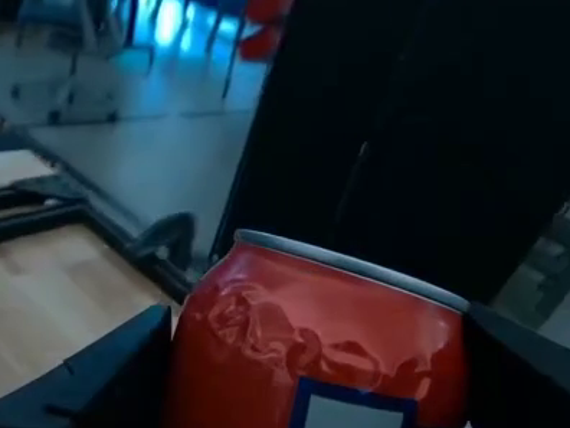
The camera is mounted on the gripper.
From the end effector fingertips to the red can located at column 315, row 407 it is 35 millimeters.
